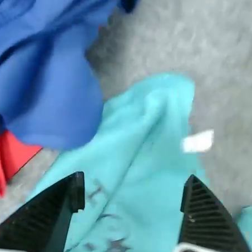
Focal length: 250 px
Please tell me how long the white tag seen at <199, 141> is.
It's about 2.6 cm long.

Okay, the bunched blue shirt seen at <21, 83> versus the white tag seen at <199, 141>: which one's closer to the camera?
The bunched blue shirt is in front.

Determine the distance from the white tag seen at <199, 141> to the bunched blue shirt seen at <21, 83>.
Close to 14.0 cm.

